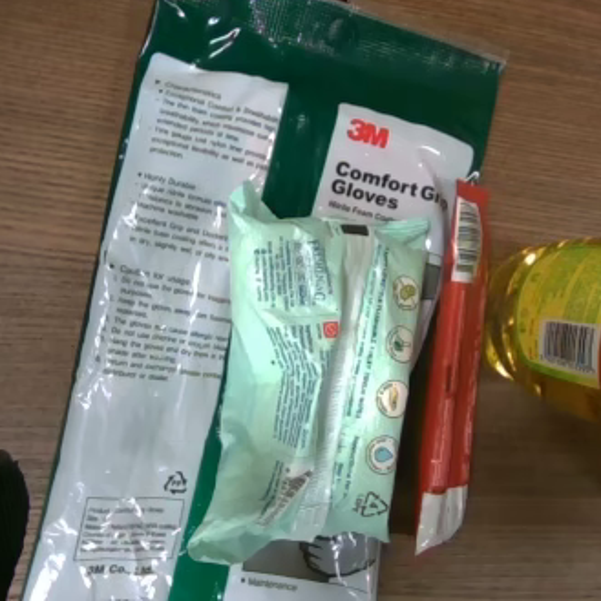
gripper advance to level with the pale green wipes pack (millimeters): 86
the slim red packet ahead of fingertips along the tool axis (millimeters): 118
required lateral move for the slim red packet: right
